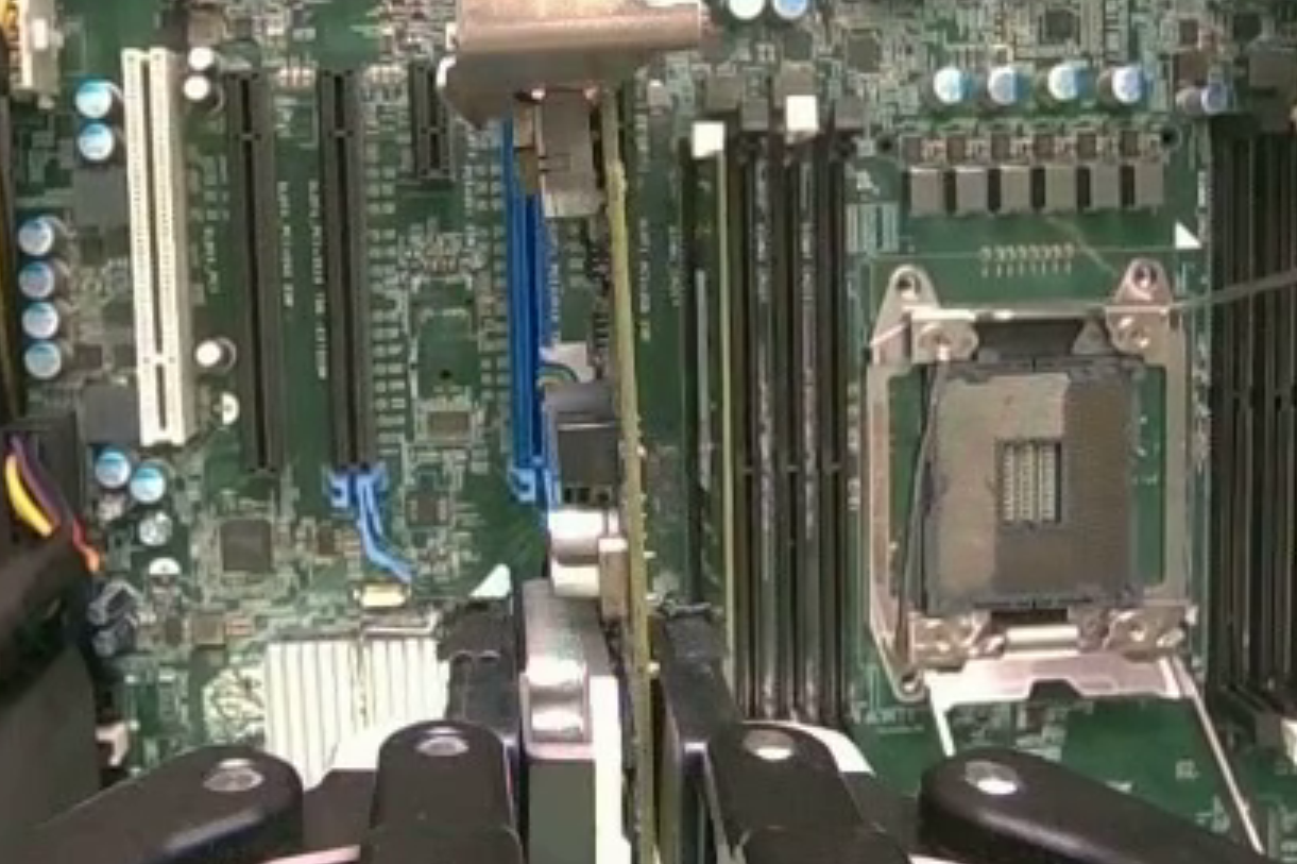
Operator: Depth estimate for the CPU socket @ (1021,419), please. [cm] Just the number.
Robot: 28.8
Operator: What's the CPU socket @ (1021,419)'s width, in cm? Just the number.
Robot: 7.7
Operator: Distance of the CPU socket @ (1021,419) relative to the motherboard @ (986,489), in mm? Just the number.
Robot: 18
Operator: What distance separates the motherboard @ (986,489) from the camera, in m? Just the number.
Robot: 0.289
